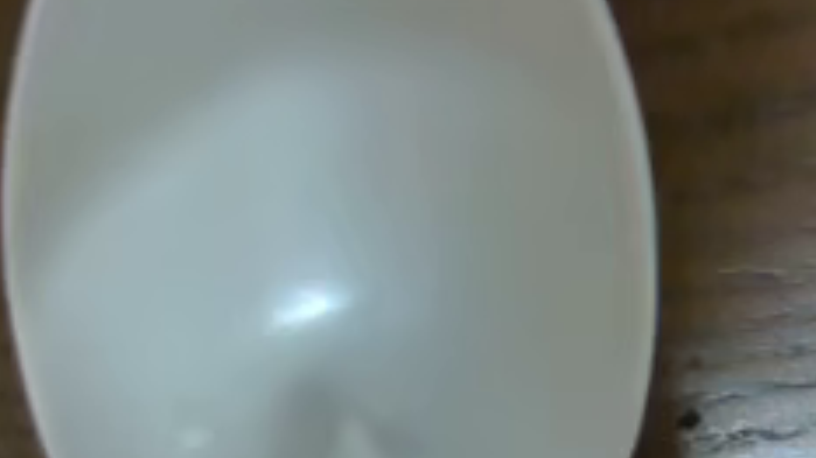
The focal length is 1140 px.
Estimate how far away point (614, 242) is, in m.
0.07
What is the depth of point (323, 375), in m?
0.08
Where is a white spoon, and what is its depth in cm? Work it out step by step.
Location: (334, 215)
Endpoints: (19, 349), (649, 349)
Size in the image = 649 − 19 = 630 px
Physical size ≈ 4.3 cm
Depth = focal length × physical size ÷ size in the image = 1140 × 4.3 ÷ 630 = 7.8 cm
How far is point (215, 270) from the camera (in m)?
0.08
